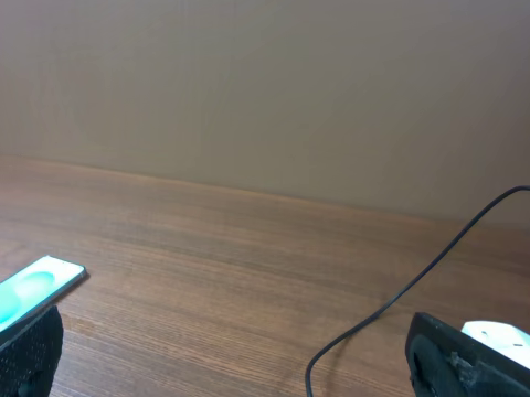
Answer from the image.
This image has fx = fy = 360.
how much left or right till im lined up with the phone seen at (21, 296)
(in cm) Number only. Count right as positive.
-22.2
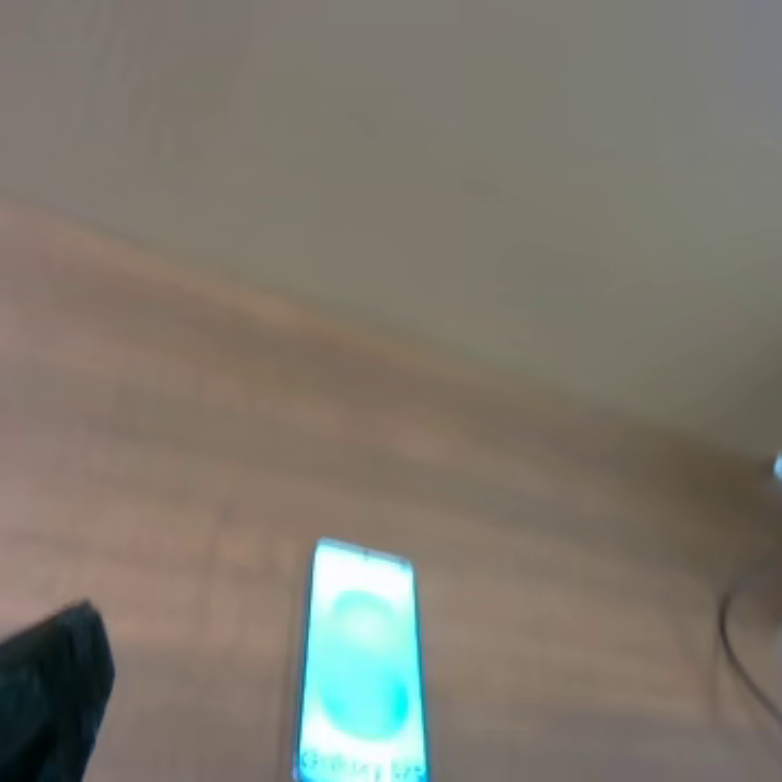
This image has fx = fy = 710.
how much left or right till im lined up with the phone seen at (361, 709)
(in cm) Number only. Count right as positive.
-5.1
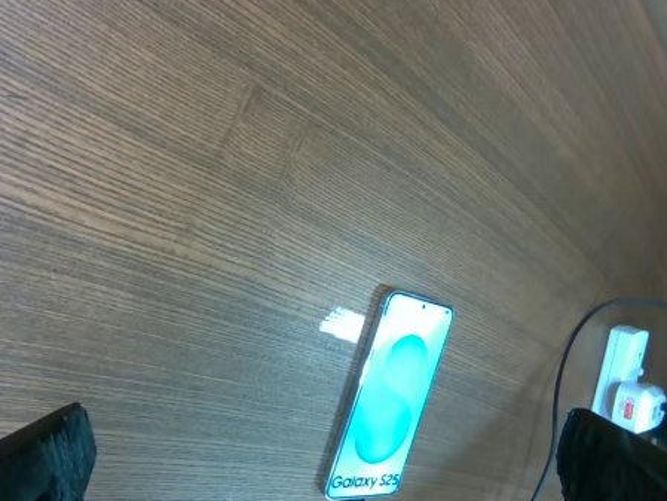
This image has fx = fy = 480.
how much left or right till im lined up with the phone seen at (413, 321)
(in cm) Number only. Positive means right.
+5.5
